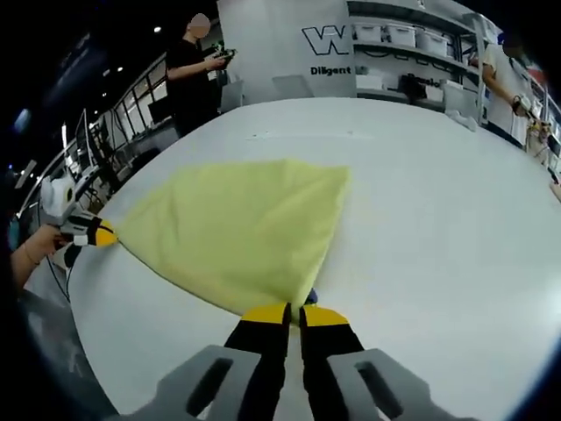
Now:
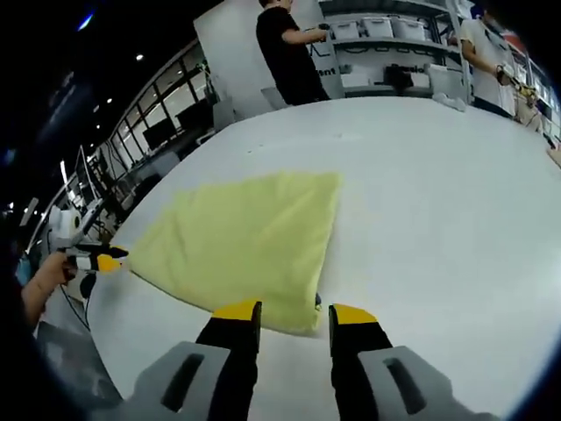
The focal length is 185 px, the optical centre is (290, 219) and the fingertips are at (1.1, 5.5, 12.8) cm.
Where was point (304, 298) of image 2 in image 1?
[299, 292]
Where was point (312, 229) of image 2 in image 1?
[317, 220]
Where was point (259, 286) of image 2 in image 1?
[253, 274]
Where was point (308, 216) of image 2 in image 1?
[313, 206]
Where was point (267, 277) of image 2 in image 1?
[263, 266]
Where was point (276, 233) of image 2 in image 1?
[278, 221]
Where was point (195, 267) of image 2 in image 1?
[185, 246]
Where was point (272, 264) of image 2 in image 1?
[267, 252]
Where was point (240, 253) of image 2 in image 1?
[235, 237]
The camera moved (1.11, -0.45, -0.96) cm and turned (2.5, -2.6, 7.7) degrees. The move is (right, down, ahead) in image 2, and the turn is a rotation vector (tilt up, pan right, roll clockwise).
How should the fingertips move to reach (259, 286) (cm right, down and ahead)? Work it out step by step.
Same point in image 1: (253, 274)
Lens distortion: too large to triangulate
Depth ~ 15.7 cm
Right of the camera ~ -2.8 cm
Down from the camera ~ 6.0 cm
Offset = (right, down, depth) - fingertips = (-2.8, 6.0, 15.7) - (1.1, 5.5, 12.8) = (-3.9, 0.5, 2.9) cm
Between the fingers? no
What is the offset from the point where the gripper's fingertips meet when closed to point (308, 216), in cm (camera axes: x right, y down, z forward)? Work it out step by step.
Same point in image 1: (313, 206)
Lens distortion: small
Without the rotation = (313, 206) rotated by (-2.5, 2.6, -7.7) degrees = (320, 210)
Parallax in x = 320 - 308 = 12 px
Pixels from centre = 320 - 290 = 30 px
Depth = (focal length * move right - pixels from centre * move ahead) / parallax = (185 * 1.11 - 30 * (-0.96)) / 12 = (205.35 - (-28.8)) / 12 = 234.15 / 12 = 19.5 cm
Right of the camera = (x - centre x) * depth / focal length = (308 - 290) * 19.5 / 185 = 1.9 cm
Down from the camera = (y - centre y) * depth / focal length = (216 - 219) * 19.5 / 185 = -0.3 cm
Offset = (right, down, depth) - fingertips = (1.9, -0.3, 19.5) - (1.1, 5.5, 12.8) = (0.8, -5.8, 6.7) cm
Between the fingers? no
